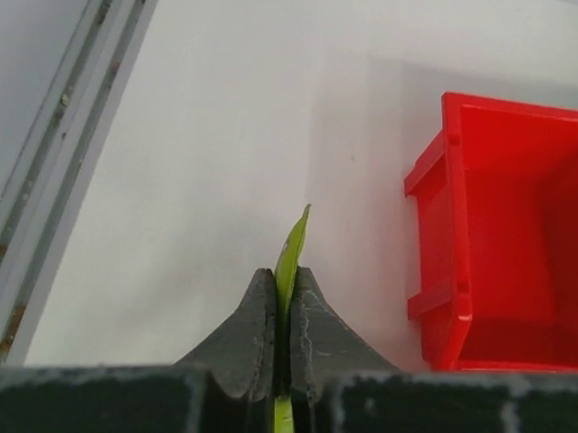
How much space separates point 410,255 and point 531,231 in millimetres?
96

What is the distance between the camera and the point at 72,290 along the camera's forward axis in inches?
12.20

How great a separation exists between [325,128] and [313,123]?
0.034ft

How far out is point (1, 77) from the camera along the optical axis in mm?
330

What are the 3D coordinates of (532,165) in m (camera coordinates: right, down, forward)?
(0.179, -0.037, 0.360)

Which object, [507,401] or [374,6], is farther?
[374,6]

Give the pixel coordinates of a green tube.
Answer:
[293,247]

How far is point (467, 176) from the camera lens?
0.372 meters

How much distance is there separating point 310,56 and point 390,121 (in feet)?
0.272

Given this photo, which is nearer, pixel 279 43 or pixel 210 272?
pixel 210 272

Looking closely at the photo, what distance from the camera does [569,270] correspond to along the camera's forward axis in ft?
1.092

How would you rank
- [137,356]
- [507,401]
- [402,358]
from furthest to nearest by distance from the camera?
1. [402,358]
2. [137,356]
3. [507,401]

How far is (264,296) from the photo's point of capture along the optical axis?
0.383ft

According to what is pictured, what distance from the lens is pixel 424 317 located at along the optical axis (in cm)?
31.2

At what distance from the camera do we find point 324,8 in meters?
0.419

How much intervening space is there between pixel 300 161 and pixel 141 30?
0.169 m

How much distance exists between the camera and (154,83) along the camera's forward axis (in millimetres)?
371

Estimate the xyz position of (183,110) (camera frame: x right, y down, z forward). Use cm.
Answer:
(-7.8, -7.8, 36.6)
